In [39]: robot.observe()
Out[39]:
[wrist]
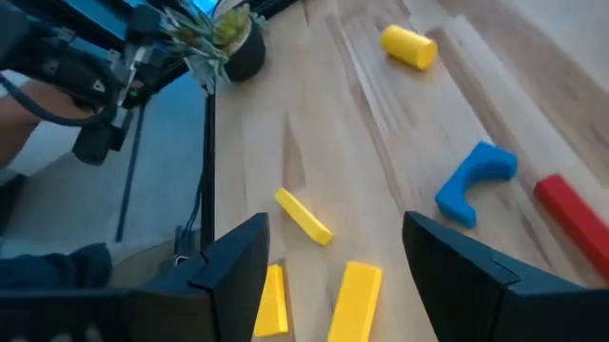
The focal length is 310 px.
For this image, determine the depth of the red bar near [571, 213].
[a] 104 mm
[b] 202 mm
[b]

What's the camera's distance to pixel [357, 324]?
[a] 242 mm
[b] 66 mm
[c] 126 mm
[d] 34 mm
[a]

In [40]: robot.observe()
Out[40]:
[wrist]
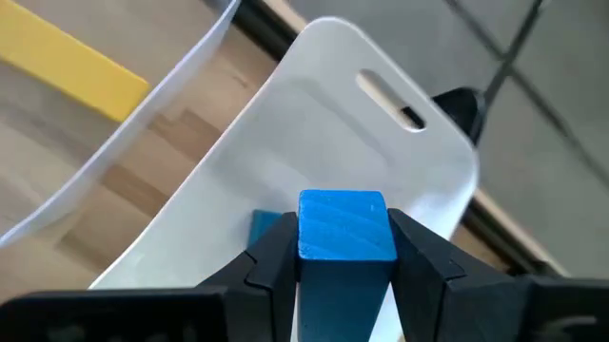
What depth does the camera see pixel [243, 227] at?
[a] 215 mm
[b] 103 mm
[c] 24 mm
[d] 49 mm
[a]

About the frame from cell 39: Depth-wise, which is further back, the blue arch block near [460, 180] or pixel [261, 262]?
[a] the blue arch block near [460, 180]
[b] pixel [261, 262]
[a]

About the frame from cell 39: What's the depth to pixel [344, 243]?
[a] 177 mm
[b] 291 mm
[b]

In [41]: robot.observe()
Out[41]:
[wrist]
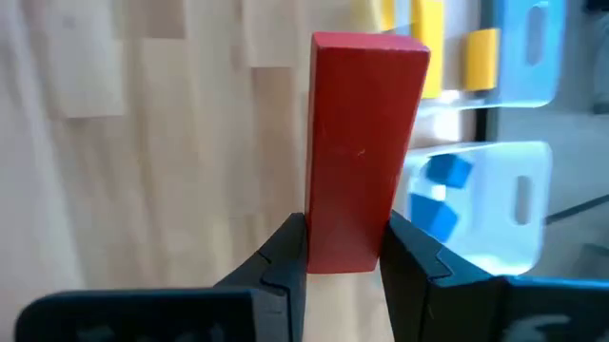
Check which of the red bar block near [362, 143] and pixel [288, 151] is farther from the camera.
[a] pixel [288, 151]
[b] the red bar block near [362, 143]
[a]

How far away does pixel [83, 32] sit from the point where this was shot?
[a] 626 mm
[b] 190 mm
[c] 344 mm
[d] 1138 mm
[b]

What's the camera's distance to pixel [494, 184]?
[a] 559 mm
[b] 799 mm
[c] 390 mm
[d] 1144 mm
[c]

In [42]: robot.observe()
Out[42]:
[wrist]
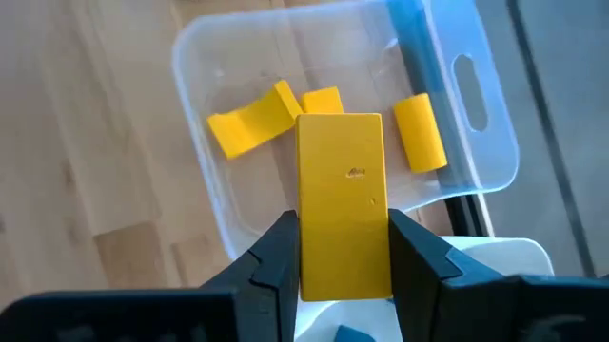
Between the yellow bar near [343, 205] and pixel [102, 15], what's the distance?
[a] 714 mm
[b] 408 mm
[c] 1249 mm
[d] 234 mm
[d]

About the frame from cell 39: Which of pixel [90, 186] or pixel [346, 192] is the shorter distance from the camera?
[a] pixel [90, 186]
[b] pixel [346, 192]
[b]

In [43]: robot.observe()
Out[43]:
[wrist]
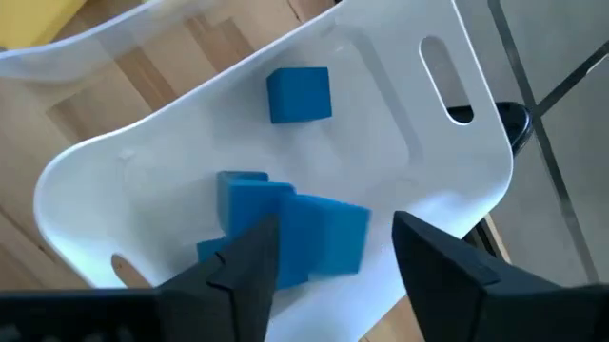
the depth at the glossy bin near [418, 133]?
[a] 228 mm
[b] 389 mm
[a]

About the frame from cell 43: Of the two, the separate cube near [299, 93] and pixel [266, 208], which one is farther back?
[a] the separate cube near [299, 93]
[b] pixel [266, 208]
[a]

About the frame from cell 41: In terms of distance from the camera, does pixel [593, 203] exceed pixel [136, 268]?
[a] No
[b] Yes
[b]

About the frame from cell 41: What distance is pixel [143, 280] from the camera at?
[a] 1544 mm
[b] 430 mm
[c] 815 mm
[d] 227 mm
[d]

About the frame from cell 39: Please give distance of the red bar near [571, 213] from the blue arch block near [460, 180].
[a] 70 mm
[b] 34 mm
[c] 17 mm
[a]

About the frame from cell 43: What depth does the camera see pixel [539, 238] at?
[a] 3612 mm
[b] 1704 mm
[b]

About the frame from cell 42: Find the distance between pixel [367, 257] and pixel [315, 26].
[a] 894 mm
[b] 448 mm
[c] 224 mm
[c]

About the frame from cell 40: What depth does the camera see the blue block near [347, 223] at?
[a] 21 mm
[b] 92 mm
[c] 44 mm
[b]

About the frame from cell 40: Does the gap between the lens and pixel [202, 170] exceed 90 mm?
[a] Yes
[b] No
[a]

